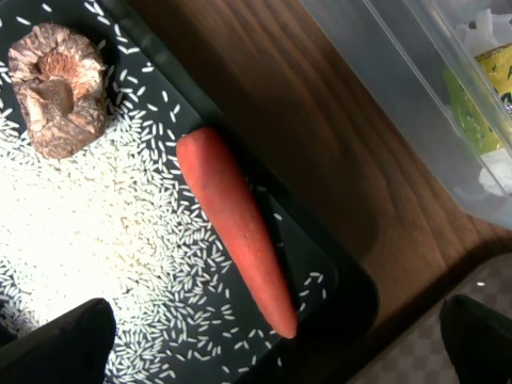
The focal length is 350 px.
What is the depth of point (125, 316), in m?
0.21
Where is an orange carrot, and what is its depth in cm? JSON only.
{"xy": [210, 171], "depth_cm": 18.2}
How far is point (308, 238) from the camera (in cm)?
22.5
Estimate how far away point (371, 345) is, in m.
0.25
